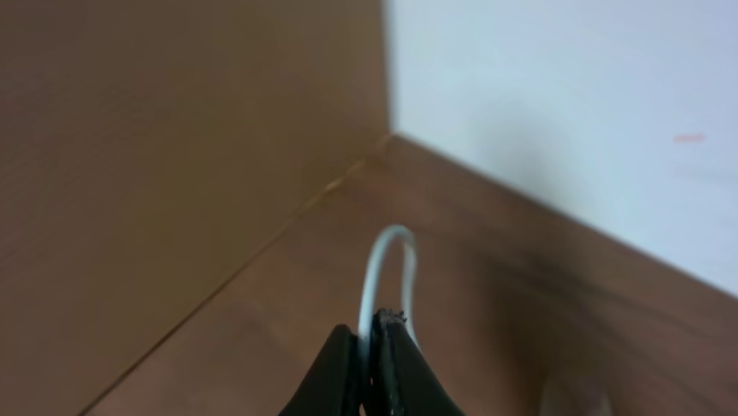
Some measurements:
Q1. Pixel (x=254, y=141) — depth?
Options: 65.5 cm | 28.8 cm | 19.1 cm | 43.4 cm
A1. 43.4 cm

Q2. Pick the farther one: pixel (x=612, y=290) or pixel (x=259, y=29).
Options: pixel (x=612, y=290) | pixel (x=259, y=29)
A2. pixel (x=612, y=290)

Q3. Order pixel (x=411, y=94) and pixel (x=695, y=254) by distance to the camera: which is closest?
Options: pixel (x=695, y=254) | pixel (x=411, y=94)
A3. pixel (x=695, y=254)

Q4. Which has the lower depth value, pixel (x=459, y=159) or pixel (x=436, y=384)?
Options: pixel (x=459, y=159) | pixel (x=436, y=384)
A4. pixel (x=436, y=384)

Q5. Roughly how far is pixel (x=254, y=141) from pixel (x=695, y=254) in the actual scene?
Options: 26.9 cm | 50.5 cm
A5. 50.5 cm

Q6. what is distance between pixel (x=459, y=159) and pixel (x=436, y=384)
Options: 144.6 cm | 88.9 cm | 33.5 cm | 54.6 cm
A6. 54.6 cm

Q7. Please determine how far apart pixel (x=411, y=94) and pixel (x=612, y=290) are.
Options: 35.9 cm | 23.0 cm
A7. 35.9 cm

